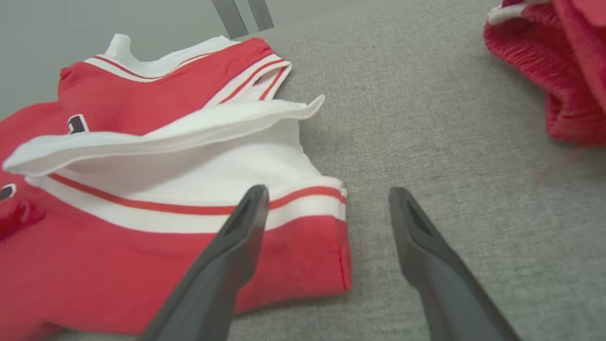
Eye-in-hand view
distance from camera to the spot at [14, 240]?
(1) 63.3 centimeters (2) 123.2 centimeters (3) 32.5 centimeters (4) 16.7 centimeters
(4)
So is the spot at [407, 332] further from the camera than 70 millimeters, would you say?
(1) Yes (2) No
(1)
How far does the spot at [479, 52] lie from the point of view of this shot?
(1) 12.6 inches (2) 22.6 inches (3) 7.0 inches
(3)
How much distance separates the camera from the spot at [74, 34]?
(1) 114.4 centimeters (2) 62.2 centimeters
(2)
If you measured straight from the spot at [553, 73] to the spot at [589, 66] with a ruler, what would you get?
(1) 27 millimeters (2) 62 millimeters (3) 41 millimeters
(3)
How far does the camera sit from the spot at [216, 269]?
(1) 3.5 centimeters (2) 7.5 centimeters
(2)
